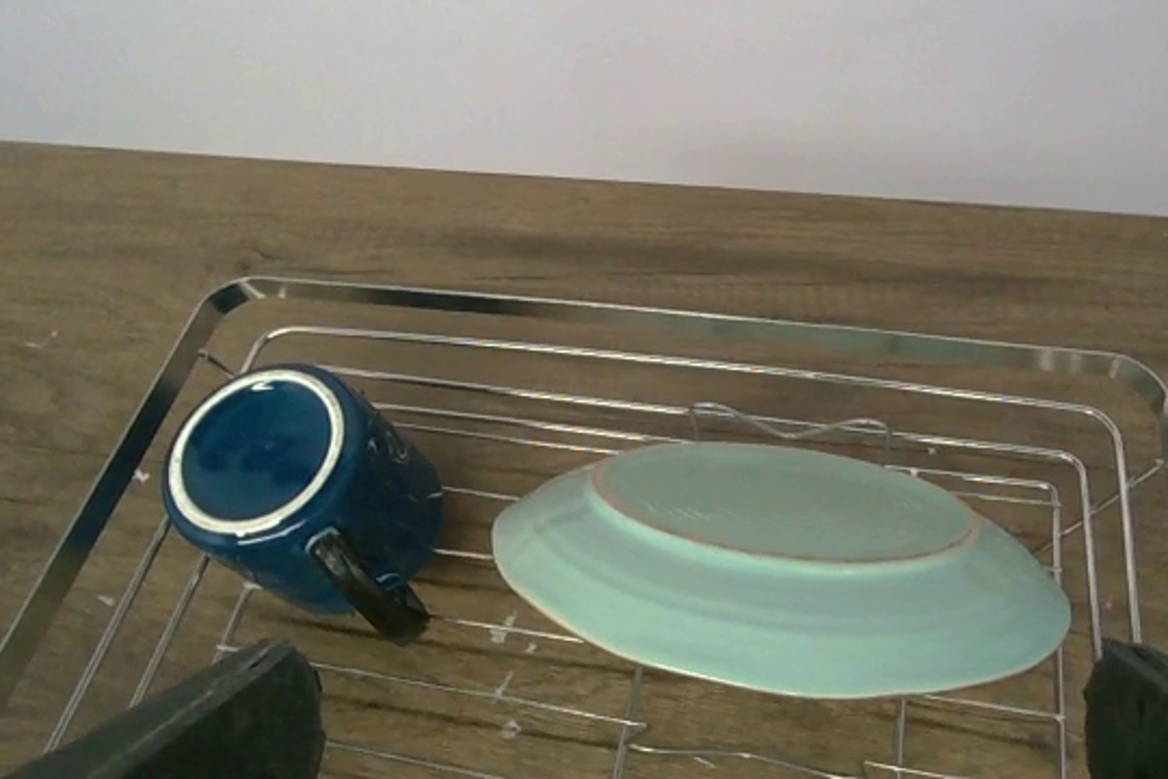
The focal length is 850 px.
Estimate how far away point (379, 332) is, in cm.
49.0
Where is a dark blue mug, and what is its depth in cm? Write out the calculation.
Pixel: (295, 485)
Edge pixels: (186, 420), (430, 553)
Apparent size = sqrt((430 - 186)^2 + (553 - 420)^2) = 278 px
Actual size: about 11.4 cm
Distance = focal length * actual size / apparent size = 850 * 11.4 / 278 = 34.9 cm
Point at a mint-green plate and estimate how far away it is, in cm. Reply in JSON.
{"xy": [790, 572], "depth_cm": 23.2}
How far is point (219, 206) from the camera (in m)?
0.561
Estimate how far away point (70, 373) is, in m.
0.500
